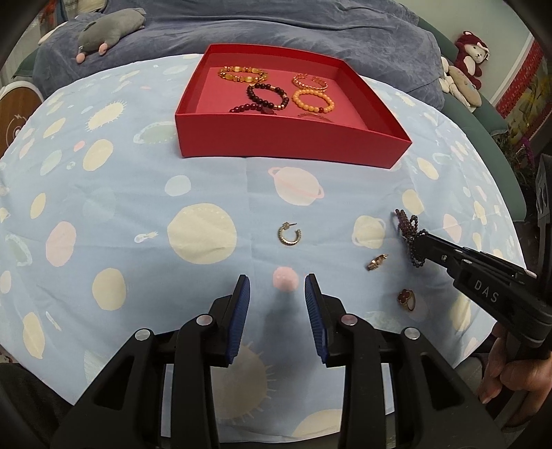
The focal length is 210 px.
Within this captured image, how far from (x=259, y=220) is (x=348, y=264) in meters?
0.08

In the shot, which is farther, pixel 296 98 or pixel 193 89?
pixel 296 98

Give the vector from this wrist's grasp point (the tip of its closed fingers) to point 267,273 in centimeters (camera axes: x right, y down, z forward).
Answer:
(-0.6, 0.0, 2.0)

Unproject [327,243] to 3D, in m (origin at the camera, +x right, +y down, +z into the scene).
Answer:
(0.041, 0.015, 0.170)

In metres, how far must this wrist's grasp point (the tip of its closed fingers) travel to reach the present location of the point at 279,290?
0.02

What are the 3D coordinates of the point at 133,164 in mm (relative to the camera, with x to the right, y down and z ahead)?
(-142, -59, 170)

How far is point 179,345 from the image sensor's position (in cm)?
6.1

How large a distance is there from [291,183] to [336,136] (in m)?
0.06

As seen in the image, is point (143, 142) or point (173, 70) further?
point (173, 70)

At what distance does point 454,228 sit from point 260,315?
0.898ft

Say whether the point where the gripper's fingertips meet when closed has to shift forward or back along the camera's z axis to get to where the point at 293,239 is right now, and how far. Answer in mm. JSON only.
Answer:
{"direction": "forward", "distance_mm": 36}

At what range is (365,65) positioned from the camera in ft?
2.27

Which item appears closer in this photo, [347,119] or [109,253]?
[109,253]

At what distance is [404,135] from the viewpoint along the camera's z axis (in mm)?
200

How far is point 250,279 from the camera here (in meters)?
0.15

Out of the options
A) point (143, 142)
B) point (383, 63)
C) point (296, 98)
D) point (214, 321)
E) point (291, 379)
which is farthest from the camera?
point (383, 63)

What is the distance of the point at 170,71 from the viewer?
267 mm

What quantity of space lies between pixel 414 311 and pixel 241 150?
221 mm

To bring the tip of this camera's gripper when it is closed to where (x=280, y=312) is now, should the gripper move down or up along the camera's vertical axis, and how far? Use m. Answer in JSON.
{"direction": "down", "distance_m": 0.026}

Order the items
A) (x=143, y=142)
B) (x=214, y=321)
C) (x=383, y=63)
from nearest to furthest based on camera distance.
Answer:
(x=214, y=321), (x=143, y=142), (x=383, y=63)

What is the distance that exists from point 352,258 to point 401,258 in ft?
0.19

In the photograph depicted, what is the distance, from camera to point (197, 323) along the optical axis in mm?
74

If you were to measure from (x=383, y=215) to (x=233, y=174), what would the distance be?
0.499 ft

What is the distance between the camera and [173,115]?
210 mm

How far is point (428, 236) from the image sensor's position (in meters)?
0.15

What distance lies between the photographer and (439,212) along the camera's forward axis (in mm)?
222

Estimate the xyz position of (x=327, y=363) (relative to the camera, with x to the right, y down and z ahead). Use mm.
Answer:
(19, 52, 66)
